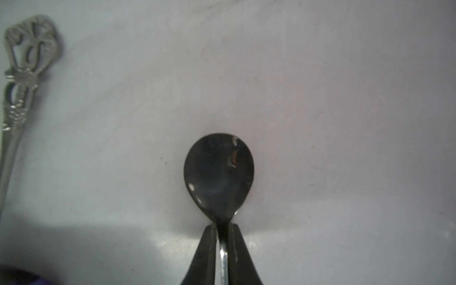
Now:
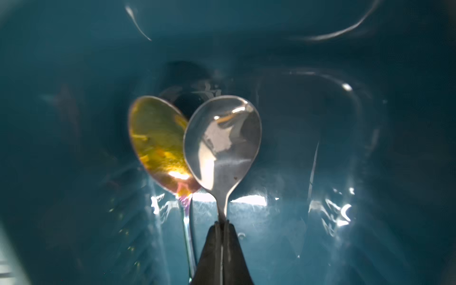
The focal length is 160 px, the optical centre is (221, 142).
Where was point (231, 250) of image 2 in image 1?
on the gripper
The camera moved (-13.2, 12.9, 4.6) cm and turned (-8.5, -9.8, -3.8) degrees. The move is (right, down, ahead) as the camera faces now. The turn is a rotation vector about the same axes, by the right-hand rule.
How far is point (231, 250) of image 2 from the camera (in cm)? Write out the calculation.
Match in image 1: it moves with the camera, so can't triangulate
Estimated depth ≈ 7.0 cm
